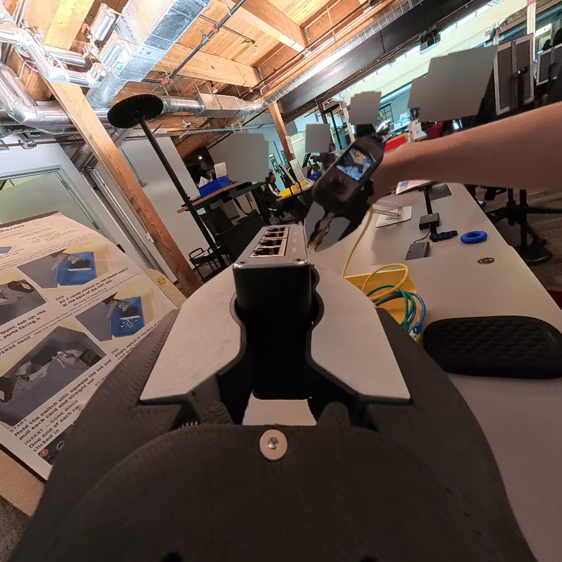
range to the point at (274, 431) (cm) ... 5.2
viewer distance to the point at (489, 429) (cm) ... 30.8
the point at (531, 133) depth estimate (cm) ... 26.5
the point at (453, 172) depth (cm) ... 31.9
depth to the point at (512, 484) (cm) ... 25.9
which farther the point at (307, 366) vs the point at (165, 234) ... point at (165, 234)
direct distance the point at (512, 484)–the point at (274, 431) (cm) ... 38.0
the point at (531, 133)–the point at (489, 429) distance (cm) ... 36.2
